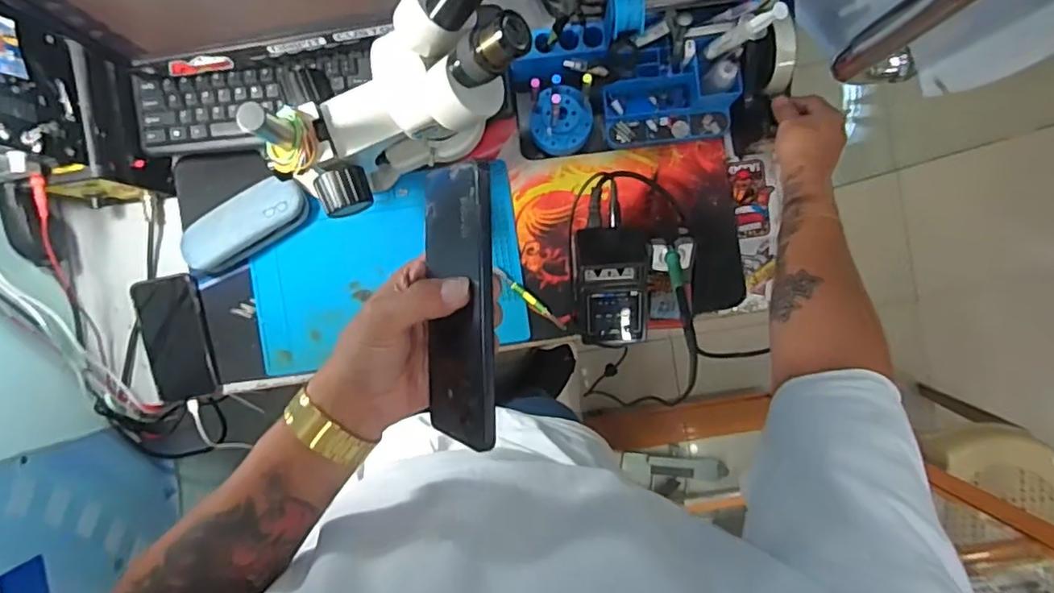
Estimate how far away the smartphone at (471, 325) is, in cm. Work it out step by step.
Edges: (456, 164), (464, 444)
True size across the view ≈ 16.5 cm
Size in pixels = √((464 - 456)² + (444 - 164)²) = 280 px
Focal length ≈ 600 px
Depth = focal length × true size / size in pixels = 600 × 16.5 / 280 = 35.4 cm
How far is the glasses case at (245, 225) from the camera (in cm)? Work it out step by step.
Edges: (184, 260), (304, 190)
True size across the view ≈ 17.3 cm
Size in pixels = √((304 - 184)² + (260 - 190)²) = 139 px
Depth = focal length × true size / size in pixels = 600 × 17.3 / 139 = 74.7 cm
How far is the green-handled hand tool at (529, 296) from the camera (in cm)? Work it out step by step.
Edges: (493, 267), (563, 330)
True size across the view ≈ 11.8 cm
Size in pixels = √((563 - 493)² + (330 - 267)²) = 94 px
Depth = focal length × true size / size in pixels = 600 × 11.8 / 94 = 75.3 cm
